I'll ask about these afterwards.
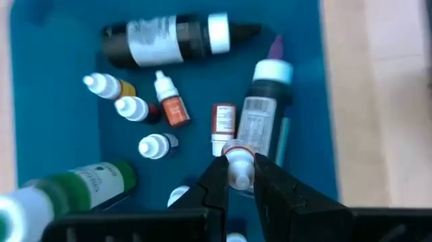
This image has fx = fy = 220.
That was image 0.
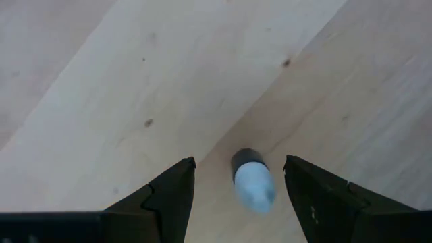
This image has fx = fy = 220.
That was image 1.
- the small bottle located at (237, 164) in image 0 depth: 94 millimetres.
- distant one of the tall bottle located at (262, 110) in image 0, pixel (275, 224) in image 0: The tall bottle located at (262, 110) in image 0.
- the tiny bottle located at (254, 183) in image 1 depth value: 92 millimetres.
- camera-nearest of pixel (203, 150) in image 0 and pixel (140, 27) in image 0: Pixel (140, 27) in image 0.
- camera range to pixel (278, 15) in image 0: 171 millimetres.
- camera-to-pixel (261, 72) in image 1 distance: 126 millimetres.
